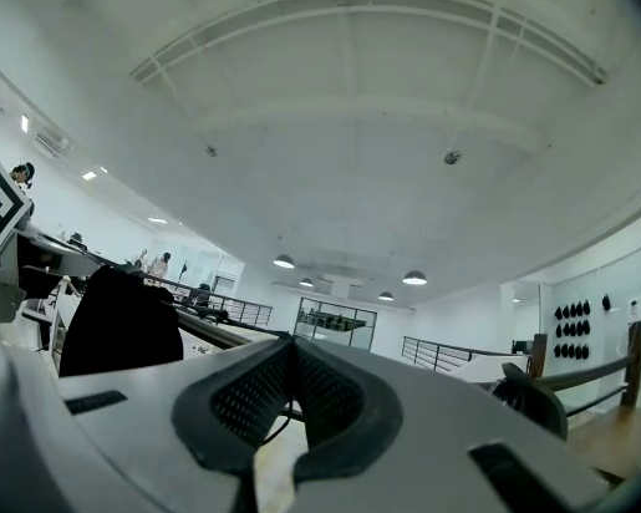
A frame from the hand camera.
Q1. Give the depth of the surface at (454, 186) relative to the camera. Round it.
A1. Approximately 267 centimeters.

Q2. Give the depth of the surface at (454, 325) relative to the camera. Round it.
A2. Approximately 413 centimeters.

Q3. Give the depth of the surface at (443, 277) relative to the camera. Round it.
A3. Approximately 475 centimeters.

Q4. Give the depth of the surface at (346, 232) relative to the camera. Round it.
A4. Approximately 457 centimeters.

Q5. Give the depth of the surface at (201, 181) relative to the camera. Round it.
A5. Approximately 293 centimeters.

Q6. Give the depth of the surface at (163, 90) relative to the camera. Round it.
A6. Approximately 154 centimeters.

